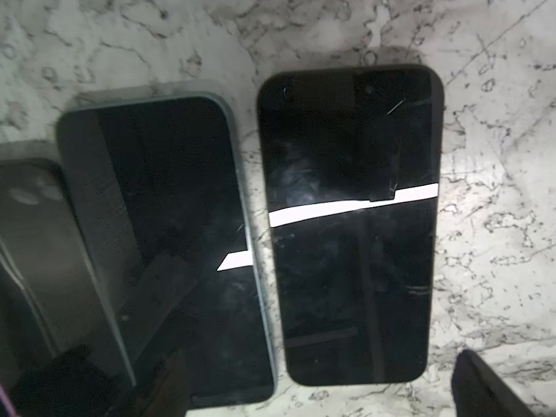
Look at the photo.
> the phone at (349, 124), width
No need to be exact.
0.07m
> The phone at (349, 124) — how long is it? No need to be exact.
It measures roughly 0.14m.
